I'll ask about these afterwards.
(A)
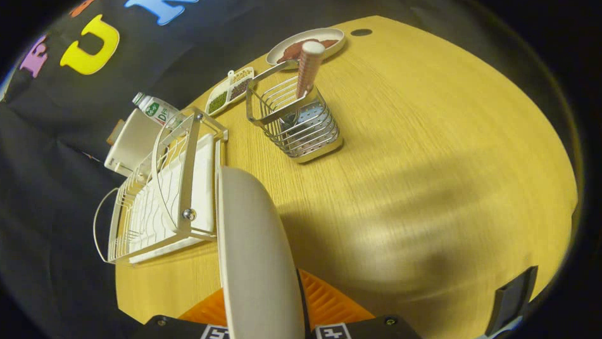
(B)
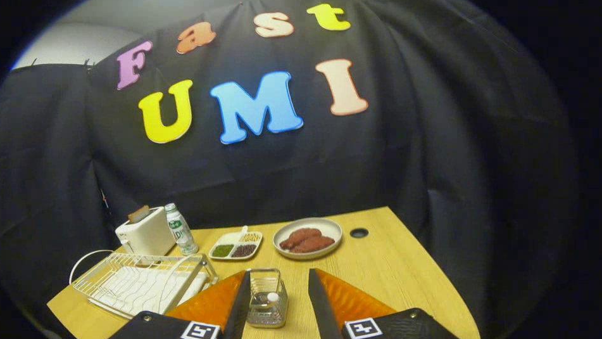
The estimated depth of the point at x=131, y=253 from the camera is 433 mm.
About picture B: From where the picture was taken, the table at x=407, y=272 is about 353 mm away.
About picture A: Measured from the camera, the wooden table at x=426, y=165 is 190 mm away.
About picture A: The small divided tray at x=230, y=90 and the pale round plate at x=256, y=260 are 523 mm apart.
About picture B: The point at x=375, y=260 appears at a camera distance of 436 mm.
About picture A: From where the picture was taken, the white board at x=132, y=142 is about 407 mm away.
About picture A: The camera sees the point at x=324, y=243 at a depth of 195 mm.
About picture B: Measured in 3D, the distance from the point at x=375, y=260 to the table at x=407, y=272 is 98 mm.
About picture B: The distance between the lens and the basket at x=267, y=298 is 259 mm.
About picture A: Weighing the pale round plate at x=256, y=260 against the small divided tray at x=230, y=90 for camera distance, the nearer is the pale round plate.
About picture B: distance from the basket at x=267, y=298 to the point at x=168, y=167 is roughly 833 mm
